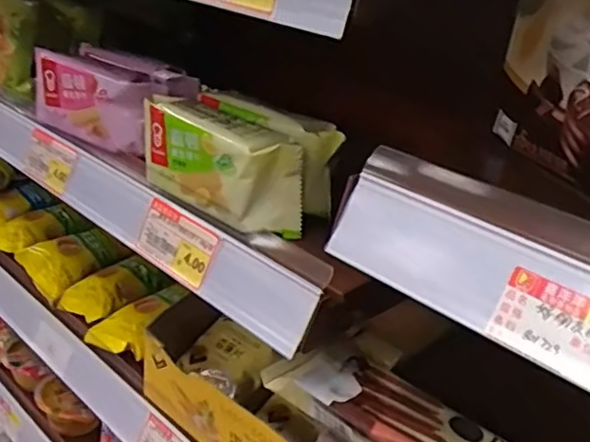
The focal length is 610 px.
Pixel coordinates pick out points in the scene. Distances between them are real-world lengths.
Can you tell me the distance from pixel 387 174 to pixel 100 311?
39.1 cm

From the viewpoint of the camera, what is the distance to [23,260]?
637 millimetres

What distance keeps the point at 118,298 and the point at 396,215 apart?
1.250ft

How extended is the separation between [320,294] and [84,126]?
0.864ft

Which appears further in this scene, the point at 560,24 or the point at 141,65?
the point at 141,65

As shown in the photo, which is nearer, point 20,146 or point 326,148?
point 326,148

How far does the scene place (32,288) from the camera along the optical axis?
24.68 inches

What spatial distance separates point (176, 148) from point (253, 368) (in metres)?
0.20

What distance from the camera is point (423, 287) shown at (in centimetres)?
26.6

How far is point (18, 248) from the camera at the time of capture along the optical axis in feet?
2.16

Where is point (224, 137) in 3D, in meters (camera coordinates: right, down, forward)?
(-0.044, -0.052, 0.376)

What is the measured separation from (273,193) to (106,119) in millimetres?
170

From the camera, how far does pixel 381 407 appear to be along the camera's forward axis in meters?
0.36

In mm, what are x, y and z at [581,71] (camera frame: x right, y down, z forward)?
(136, -71, 290)

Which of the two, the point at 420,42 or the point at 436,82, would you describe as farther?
the point at 436,82

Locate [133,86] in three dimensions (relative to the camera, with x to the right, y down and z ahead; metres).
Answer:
(-0.118, -0.098, 0.447)

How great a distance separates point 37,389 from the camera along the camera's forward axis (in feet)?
2.38

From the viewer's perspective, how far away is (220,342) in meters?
0.52

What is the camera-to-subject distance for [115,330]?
553mm

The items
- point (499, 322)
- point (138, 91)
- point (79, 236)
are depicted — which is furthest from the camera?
point (79, 236)

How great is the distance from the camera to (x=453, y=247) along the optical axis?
26.4cm

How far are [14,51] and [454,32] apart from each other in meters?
0.37

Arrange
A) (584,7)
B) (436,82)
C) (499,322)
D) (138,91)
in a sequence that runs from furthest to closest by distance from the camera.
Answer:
1. (436,82)
2. (138,91)
3. (584,7)
4. (499,322)
